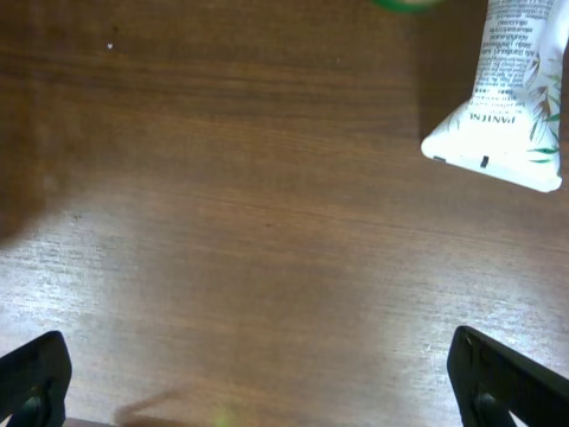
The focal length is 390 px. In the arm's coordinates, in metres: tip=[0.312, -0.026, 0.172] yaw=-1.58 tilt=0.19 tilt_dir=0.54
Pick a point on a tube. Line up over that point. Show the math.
Tube: pixel (496, 136)
Where the gripper would land: (286, 186)
Gap right in the image ≈ 0.114 m
Gap up in the image ≈ 0.042 m
Image right, in the arm's axes = (cos(yaw), sin(yaw)) = (cos(-1.58), sin(-1.58)) = (-0.009, -1.000)
Image up, in the arm's axes = (-sin(yaw), cos(yaw)) = (1.000, -0.009)
Move = gap right × image right + gap up × image up = 0.114 × (-0.009, -1.000) + 0.042 × (1.000, -0.009) = (0.041, -0.114) m
Target = tip + move = (0.312, -0.026) + (0.041, -0.114) = (0.353, -0.140) m
Length of the move = √(0.041² + (-0.114)²) = 0.121 m
Lined up already (within 0.02 m)? 0.121 ≥ 0.02, so no
